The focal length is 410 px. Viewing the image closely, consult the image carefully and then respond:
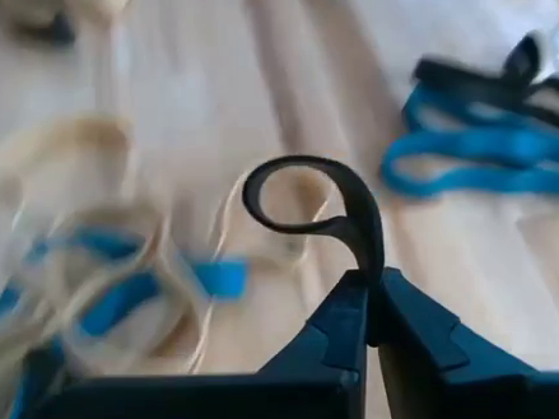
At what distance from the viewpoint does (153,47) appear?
272 mm

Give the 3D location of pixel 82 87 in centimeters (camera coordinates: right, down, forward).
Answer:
(-11.0, -6.9, 25.0)

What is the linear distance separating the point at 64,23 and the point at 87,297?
16.6 cm

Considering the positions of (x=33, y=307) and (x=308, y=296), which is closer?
(x=33, y=307)

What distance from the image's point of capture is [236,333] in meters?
0.192

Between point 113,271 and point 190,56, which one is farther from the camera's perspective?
point 190,56

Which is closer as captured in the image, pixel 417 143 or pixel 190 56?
pixel 417 143

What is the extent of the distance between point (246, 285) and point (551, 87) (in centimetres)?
28.1

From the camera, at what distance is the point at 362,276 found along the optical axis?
0.317 feet

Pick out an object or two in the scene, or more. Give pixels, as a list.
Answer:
- black band (304, 204)

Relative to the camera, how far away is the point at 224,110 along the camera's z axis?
255 mm

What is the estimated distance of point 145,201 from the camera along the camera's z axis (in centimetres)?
21.6

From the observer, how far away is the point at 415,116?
0.843ft

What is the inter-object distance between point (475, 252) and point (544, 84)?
0.169 meters

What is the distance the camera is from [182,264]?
0.179 m

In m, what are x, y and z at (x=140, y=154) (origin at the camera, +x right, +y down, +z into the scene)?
(-0.073, -0.029, 0.233)

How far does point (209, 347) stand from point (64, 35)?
0.198 m

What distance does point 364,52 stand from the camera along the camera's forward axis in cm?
29.6
